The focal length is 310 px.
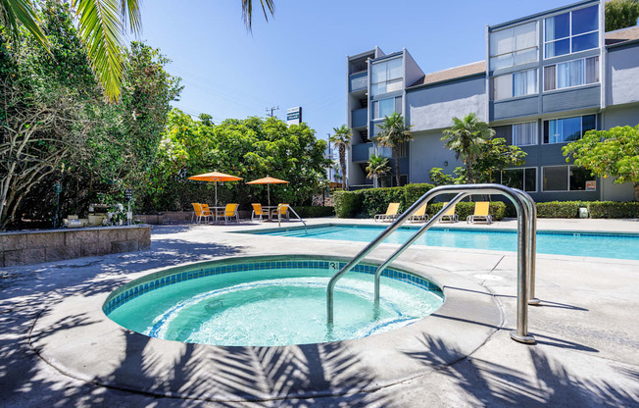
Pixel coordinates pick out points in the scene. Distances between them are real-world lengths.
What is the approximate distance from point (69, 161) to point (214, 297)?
4223mm

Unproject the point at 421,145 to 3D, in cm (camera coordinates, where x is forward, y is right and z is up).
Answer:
(2094, 690, 393)

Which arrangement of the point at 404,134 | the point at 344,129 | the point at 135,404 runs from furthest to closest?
the point at 344,129
the point at 404,134
the point at 135,404

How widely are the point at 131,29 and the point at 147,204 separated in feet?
40.3

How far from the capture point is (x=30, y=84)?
5.10m

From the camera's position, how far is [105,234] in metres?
6.05

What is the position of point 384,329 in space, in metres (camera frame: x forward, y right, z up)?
(3.25, 0.68, -1.31)

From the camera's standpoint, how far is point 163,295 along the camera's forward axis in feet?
13.7

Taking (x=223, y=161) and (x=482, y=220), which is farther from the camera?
(x=223, y=161)

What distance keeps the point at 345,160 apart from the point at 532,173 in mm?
12318

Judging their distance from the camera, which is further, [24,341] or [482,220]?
[482,220]

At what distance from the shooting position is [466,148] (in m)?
16.7

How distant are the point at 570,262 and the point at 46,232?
27.6ft

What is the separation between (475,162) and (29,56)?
59.8 feet

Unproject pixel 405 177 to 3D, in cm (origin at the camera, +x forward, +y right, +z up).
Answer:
(2197, 607, 191)

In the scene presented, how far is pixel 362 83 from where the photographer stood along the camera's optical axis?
23750 millimetres

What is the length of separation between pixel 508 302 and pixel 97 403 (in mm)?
3102

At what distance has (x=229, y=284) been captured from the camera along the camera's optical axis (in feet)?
15.9

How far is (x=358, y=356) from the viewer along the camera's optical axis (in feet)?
6.16

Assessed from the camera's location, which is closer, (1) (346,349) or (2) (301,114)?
(1) (346,349)

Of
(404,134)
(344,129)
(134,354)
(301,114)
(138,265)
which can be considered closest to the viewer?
(134,354)

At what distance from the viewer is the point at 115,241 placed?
20.4ft

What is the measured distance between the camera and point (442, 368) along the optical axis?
5.77 feet
